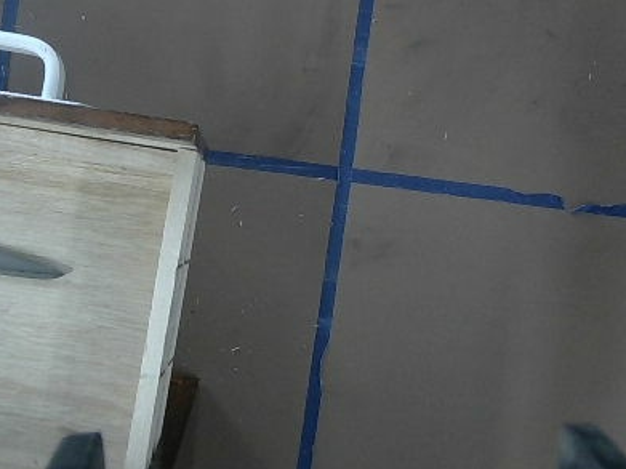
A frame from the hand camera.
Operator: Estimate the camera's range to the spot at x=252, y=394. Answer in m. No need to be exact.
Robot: 0.53 m.
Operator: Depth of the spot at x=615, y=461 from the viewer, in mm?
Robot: 133 mm, roughly.
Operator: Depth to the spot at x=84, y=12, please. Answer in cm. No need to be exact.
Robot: It's about 50 cm away.
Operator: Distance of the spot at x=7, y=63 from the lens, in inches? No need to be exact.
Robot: It's roughly 20 in from the lens.
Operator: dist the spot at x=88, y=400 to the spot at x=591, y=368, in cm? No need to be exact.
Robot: Around 35 cm.
